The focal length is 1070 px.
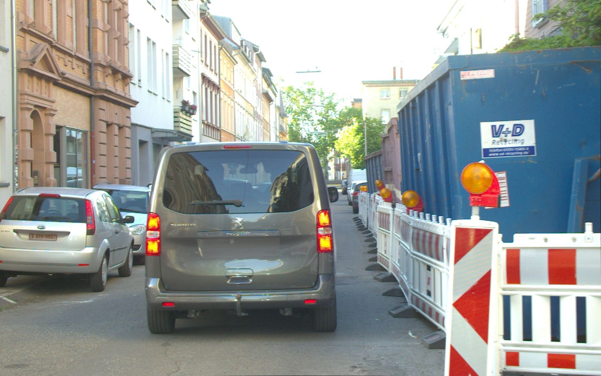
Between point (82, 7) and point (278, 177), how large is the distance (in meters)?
20.7

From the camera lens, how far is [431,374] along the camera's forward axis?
8.43m

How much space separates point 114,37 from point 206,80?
24.8 meters

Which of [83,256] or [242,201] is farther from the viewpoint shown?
[83,256]

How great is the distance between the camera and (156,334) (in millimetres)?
10248

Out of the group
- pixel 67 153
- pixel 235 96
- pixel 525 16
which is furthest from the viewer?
pixel 235 96

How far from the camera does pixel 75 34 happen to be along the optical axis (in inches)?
1117

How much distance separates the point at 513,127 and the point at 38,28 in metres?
17.4

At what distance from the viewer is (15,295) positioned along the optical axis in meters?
14.5

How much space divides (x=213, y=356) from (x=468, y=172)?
2.64 metres

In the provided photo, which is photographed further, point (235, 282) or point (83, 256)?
point (83, 256)

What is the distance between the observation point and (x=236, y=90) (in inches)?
2885

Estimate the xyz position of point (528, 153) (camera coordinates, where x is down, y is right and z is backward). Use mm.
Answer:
(-249, 1898, -8848)

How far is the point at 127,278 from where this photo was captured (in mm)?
17605

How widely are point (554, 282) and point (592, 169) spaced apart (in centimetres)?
150

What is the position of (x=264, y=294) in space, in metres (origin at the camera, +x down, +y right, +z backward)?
(0.99, -0.31, -9.72)

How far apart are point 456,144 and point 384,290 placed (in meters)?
5.39

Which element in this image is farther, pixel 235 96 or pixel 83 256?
pixel 235 96

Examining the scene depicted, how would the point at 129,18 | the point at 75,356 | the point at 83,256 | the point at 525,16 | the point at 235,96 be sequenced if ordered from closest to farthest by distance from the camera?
the point at 75,356, the point at 83,256, the point at 129,18, the point at 525,16, the point at 235,96

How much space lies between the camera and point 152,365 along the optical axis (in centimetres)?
877

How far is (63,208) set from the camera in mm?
15000

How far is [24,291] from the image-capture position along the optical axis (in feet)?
48.6

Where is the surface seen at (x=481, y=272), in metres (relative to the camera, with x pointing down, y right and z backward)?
(0.56, 1.17, -6.89)
